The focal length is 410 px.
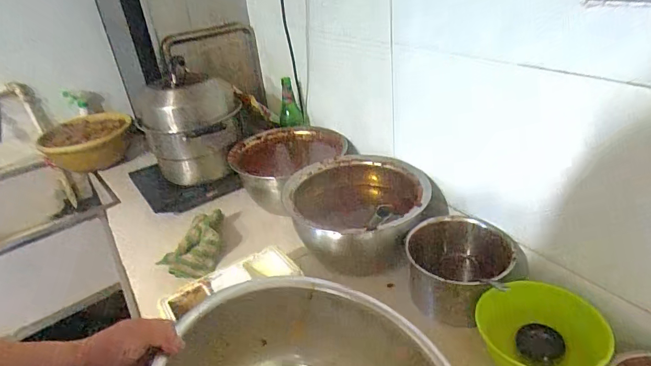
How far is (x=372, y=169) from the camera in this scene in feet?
3.101

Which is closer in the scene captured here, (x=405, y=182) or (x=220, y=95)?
(x=405, y=182)

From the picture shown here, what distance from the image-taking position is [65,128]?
1457 mm

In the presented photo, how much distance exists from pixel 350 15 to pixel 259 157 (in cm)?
45.4

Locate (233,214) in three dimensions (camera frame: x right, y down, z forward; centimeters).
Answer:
(-24.4, 8.4, 109.4)

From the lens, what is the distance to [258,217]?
42.09 inches

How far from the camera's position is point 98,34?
1.447m

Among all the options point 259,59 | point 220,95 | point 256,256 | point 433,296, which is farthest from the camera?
point 259,59

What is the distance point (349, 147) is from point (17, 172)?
51.27 inches

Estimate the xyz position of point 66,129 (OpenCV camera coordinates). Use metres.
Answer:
(-0.909, -0.187, 1.447)

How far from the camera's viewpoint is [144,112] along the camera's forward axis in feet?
3.542

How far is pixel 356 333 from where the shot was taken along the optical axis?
592 mm

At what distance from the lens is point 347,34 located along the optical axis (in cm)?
97.4

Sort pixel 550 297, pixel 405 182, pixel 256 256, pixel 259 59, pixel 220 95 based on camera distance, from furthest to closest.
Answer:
pixel 259 59
pixel 220 95
pixel 405 182
pixel 256 256
pixel 550 297

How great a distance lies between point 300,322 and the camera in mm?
604

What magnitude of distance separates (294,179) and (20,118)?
120.2 cm

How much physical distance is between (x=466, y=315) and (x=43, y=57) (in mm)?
1593

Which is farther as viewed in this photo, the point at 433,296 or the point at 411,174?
the point at 411,174

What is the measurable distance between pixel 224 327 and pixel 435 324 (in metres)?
0.386

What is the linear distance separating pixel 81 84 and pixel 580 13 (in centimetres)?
157.9

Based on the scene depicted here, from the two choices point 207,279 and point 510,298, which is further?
point 207,279

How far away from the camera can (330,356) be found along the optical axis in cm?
58.9

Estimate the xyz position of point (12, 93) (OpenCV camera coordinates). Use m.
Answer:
(-1.090, -0.312, 1.433)
